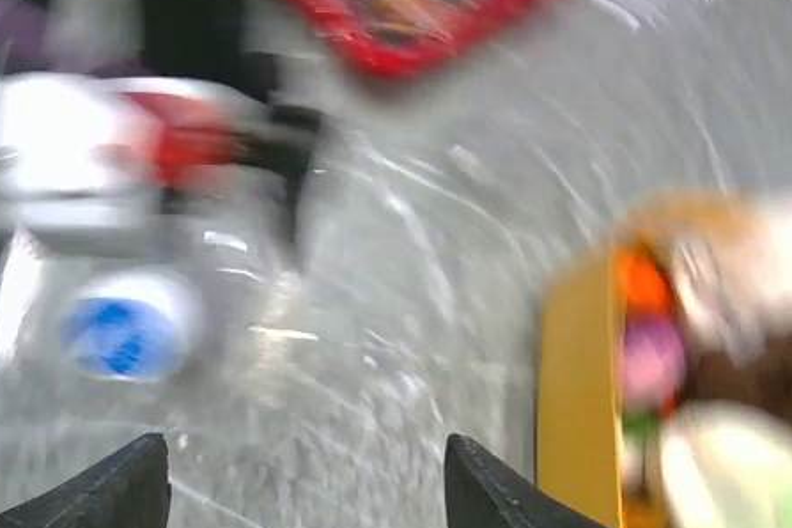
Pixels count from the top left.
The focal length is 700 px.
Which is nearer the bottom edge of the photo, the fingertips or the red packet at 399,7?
The fingertips.
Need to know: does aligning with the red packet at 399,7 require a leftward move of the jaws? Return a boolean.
False
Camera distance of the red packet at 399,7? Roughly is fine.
499 mm.
